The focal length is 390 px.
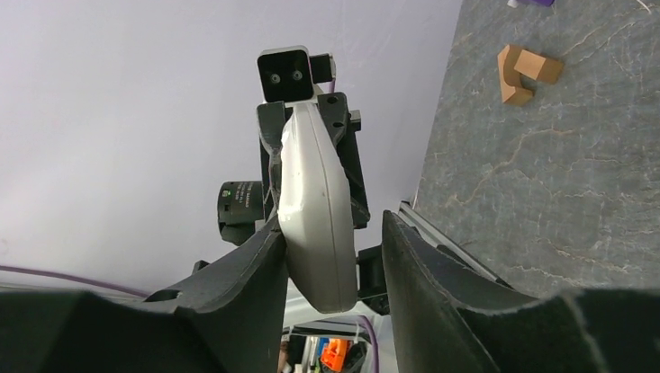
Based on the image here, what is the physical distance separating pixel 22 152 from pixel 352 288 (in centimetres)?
80.3

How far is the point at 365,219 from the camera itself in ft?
0.809

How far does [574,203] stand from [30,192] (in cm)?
85.4

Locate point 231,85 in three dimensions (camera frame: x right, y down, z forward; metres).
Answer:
(-0.180, -0.186, 0.715)

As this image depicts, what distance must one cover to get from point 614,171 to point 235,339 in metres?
0.377

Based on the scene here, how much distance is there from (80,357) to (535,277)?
1.474 feet

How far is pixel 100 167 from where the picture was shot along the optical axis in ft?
2.361

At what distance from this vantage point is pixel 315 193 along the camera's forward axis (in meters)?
0.109

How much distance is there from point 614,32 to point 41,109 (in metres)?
0.842

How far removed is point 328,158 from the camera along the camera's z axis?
12.3cm

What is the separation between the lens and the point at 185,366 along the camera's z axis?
5.7cm

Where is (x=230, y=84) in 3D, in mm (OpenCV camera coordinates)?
(-181, -188, 715)

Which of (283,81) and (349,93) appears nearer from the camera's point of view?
(283,81)

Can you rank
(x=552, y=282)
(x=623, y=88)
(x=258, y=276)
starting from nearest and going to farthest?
(x=258, y=276)
(x=623, y=88)
(x=552, y=282)

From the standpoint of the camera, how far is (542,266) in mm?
399

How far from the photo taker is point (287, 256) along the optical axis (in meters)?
0.122

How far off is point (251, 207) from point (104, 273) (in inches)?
22.54

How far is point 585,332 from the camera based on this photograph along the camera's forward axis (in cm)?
3.2

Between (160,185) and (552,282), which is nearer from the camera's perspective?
(552,282)

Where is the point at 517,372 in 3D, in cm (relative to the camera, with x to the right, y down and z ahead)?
(2.1, 2.1, 4.4)

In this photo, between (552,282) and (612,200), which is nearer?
(612,200)

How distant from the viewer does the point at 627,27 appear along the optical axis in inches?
13.40

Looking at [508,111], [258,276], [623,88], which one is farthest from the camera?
[508,111]
